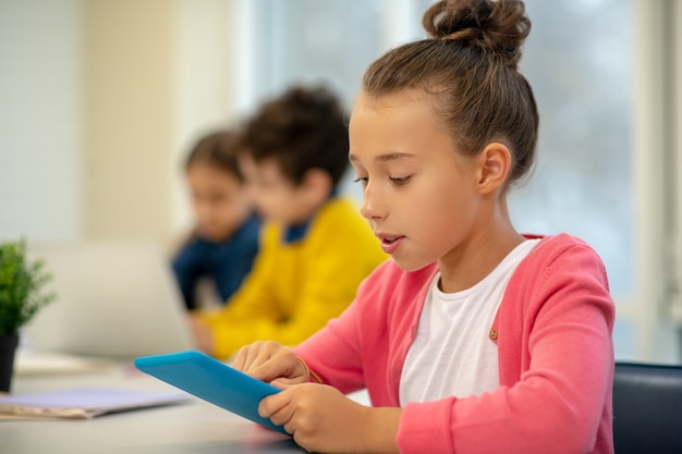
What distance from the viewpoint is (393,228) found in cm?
99

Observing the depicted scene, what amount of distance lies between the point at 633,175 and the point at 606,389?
1755 millimetres

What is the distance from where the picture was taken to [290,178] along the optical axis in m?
2.10

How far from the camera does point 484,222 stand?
1.06 metres

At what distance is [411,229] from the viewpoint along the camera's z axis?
38.9 inches

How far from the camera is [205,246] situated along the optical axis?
2.76 metres

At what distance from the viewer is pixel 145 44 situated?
12.8ft

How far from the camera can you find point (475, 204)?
1031 millimetres

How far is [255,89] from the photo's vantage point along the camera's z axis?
3.95 m

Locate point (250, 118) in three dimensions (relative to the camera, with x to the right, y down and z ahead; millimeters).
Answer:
(-233, -280, 2254)

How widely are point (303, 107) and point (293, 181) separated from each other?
0.21m

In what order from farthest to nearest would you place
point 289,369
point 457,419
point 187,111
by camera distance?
point 187,111 > point 289,369 > point 457,419

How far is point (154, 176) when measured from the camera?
3.91 metres

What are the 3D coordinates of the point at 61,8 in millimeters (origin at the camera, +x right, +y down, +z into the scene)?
(-1259, -987, 3959)

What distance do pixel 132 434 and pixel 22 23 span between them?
3.20m

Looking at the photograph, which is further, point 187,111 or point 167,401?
point 187,111

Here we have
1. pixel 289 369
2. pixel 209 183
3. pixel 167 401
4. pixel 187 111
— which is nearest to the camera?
pixel 289 369

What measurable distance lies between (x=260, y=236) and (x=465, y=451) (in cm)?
196

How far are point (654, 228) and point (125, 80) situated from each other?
249 cm

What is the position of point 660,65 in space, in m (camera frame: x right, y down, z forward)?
(0.87, -0.44, 2.39)

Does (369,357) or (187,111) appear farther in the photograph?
(187,111)

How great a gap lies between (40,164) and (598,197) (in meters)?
2.44

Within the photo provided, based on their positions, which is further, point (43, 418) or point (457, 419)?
point (43, 418)
